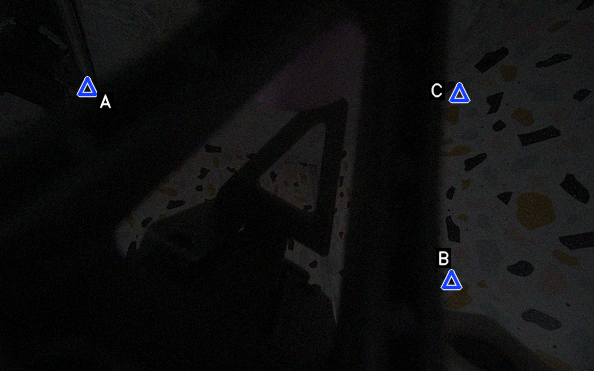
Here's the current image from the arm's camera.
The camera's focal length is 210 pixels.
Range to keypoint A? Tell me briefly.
Looks like 0.439 metres.
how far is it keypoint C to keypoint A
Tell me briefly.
roughly 0.863 metres
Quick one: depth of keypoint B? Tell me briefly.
I'd estimate 0.493 metres.
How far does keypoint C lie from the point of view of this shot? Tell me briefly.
0.526 metres, roughly.
